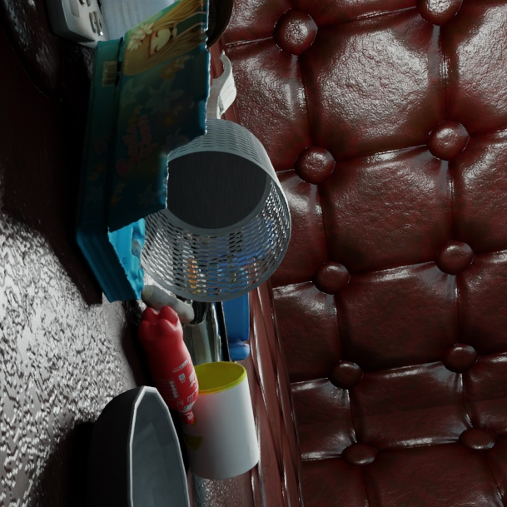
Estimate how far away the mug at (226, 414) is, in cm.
84.2
